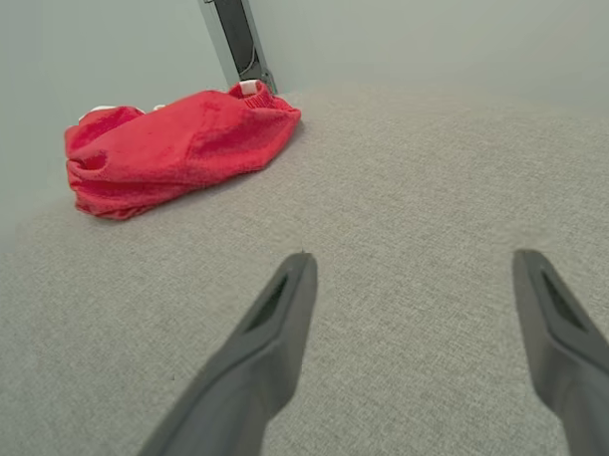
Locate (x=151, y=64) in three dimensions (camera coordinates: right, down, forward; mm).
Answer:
(-267, -292, 932)

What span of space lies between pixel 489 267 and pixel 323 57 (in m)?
0.923

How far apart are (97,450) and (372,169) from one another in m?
0.247

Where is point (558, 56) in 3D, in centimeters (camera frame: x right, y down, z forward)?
(37.8, -26.0, 68.0)

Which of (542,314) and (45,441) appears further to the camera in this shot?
(45,441)

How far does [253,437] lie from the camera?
7.6cm

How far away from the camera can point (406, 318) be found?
9.56 inches

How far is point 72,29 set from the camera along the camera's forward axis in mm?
847

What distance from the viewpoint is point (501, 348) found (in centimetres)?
20.9

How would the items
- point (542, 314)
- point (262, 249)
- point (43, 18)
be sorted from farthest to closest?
1. point (43, 18)
2. point (262, 249)
3. point (542, 314)

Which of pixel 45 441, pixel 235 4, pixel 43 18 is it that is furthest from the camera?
pixel 235 4

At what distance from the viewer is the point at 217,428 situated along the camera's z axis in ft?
0.232

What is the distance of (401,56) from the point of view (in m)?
0.916

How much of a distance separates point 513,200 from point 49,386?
0.294 meters

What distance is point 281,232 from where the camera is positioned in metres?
0.340

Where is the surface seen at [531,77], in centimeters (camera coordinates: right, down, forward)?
(35.9, -24.2, 73.1)

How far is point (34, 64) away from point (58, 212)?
0.469 meters

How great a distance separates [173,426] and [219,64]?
1.011 m

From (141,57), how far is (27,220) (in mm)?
519

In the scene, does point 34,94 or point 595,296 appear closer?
point 595,296

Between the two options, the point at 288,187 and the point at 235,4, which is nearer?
the point at 288,187

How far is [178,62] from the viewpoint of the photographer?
95.9 cm

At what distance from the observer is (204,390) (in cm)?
7.6
